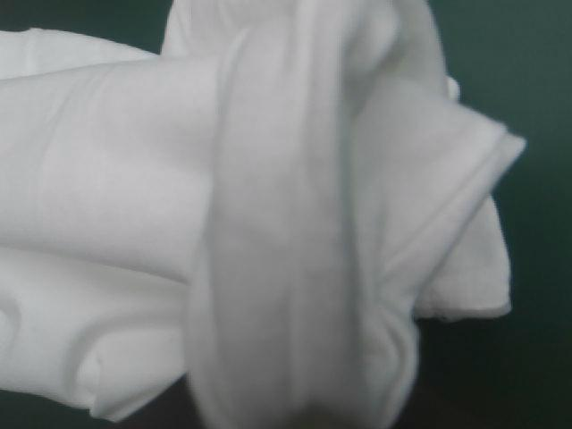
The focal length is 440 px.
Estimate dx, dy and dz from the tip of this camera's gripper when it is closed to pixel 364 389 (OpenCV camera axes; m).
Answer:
(0.011, -0.001, -0.052)

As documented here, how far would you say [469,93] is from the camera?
0.367ft

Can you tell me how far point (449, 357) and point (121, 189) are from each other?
9.2 centimetres

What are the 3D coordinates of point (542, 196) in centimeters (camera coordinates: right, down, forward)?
(6.1, 0.1, 10.5)

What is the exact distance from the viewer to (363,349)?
0.083 metres

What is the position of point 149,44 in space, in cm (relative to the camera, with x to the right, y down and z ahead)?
(-4.9, -5.4, 16.0)

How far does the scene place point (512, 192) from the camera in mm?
108

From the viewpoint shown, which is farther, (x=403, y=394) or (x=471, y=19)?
(x=471, y=19)

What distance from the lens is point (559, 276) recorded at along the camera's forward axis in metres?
0.104

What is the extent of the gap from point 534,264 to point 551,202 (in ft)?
0.050

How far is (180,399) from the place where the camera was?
67 millimetres

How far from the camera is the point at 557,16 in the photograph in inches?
4.06

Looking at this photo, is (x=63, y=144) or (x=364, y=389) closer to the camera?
(x=364, y=389)

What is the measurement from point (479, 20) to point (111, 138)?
95 mm

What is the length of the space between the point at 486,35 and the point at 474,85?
0.012 metres

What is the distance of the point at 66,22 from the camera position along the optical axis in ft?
0.596

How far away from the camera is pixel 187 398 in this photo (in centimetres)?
6.7

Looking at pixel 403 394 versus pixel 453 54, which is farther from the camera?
pixel 453 54

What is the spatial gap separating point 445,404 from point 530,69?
3.18 inches

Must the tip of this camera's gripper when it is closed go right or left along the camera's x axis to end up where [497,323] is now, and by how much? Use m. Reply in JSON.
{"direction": "right", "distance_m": 0.051}

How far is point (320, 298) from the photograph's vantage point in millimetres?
89

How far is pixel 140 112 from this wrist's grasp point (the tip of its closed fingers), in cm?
6.5

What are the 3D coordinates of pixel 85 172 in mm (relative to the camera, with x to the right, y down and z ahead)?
(-47, -5, 105)
